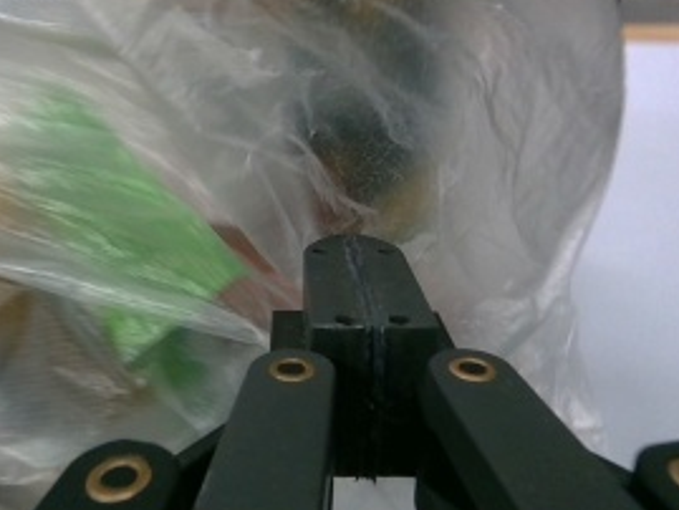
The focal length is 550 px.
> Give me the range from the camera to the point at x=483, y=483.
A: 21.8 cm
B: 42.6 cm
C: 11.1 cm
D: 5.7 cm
D
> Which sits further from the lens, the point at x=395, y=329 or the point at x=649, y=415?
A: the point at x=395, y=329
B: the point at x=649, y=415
B
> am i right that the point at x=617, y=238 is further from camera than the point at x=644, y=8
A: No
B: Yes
A
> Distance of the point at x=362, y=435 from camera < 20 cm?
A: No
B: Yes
B
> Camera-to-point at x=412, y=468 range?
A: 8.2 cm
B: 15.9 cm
A
